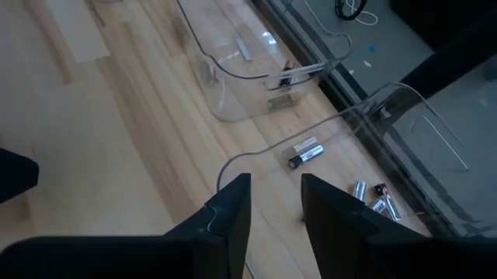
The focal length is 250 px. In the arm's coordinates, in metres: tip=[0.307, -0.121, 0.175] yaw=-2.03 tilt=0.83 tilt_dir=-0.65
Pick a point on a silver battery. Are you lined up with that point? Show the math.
Silver battery: at (359, 188)
Spot straight below the gripper: (225, 230)
Offset right in the image ≈ 0.171 m
Offset up in the image ≈ 0.056 m
Image right, in the arm's axes = (cos(yaw), sin(yaw)) = (cos(-2.03), sin(-2.03)) = (-0.443, -0.896)
Image up, in the arm's axes = (-sin(yaw), cos(yaw)) = (0.896, -0.443)
Move = offset right × image right + offset up × image up = 0.171 × (-0.443, -0.896) + 0.056 × (0.896, -0.443) = (-0.026, -0.178) m
New position = tip + move = (0.307, -0.121) + (-0.026, -0.178) = (0.281, -0.299) m
Distance to move = √((-0.026)² + (-0.178)²) = 0.180 m
Lined up (within 0.02 m)? 0.180 ≥ 0.02, so no
